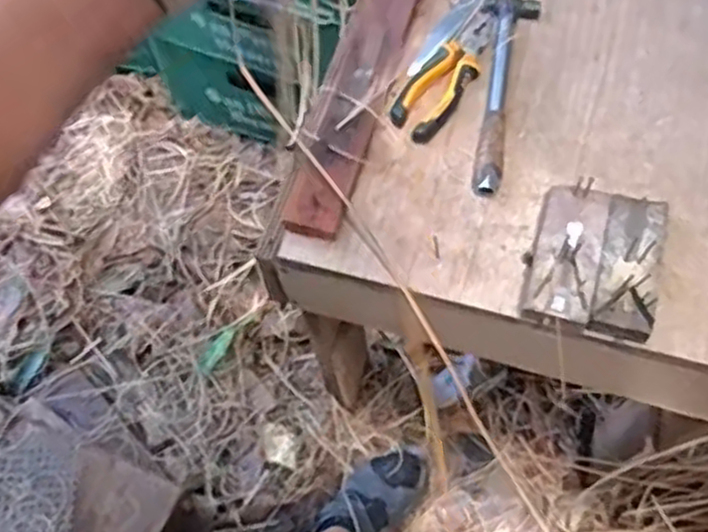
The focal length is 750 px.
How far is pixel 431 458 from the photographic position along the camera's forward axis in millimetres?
1272

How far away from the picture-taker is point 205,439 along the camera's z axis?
52.84 inches

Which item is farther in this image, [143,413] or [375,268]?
[143,413]

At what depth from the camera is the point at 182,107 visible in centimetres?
161.9

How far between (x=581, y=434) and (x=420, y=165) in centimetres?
77.1

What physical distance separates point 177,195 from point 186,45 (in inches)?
12.66

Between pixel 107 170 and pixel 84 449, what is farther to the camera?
pixel 107 170

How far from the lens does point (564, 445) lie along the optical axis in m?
1.27

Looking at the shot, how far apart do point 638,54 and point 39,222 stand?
123.7cm

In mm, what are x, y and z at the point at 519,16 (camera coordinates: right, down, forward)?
(171, -257, 755)

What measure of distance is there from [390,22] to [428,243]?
25.3 centimetres

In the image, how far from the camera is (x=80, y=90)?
0.36 meters

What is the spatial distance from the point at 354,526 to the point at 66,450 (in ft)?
1.49

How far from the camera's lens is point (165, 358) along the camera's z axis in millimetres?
1404

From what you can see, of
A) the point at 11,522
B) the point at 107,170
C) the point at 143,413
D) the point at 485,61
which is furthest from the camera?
the point at 107,170

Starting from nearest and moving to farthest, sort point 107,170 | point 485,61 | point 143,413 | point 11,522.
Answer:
point 485,61 < point 11,522 < point 143,413 < point 107,170

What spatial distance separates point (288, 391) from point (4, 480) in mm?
456

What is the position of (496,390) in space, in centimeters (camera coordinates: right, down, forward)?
(25.7, 22.3, 132.3)

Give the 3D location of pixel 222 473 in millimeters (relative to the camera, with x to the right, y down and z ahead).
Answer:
(-224, 359, 1319)

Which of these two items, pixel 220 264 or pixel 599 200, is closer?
pixel 599 200

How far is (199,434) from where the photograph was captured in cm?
134.3

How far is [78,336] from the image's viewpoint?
1.43m

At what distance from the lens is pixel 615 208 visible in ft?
2.12
